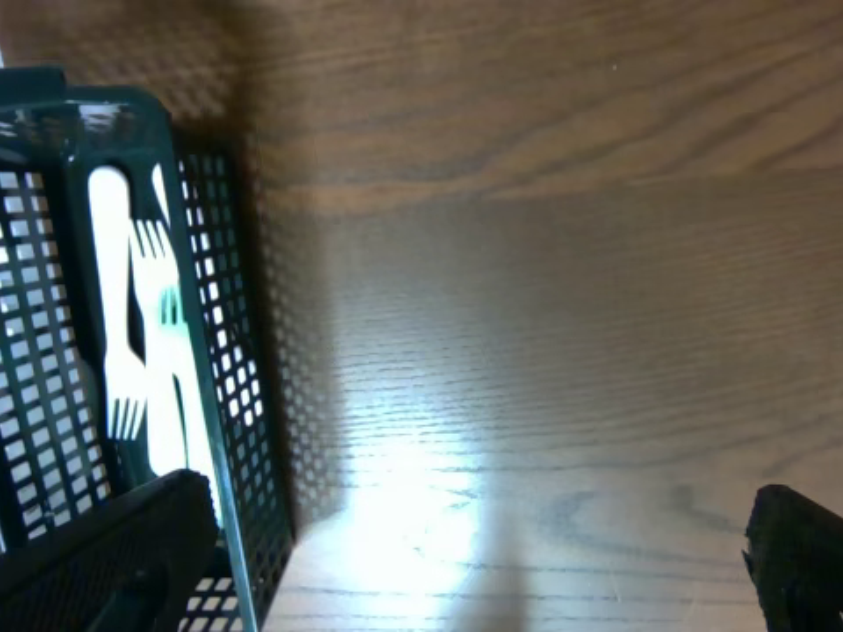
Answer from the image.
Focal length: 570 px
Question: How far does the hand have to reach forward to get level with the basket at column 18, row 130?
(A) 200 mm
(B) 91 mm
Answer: A

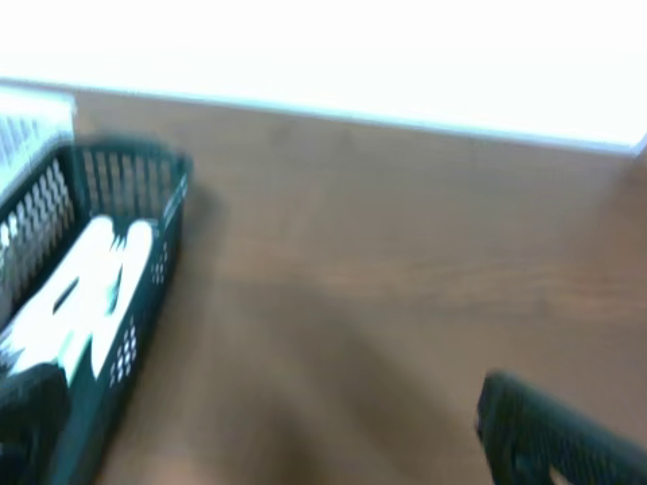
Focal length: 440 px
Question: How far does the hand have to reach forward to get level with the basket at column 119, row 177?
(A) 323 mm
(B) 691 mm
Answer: A

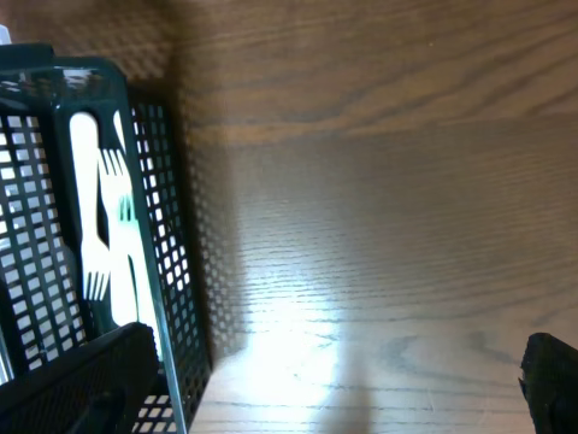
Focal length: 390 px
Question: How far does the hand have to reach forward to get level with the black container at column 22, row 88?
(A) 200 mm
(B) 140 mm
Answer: A

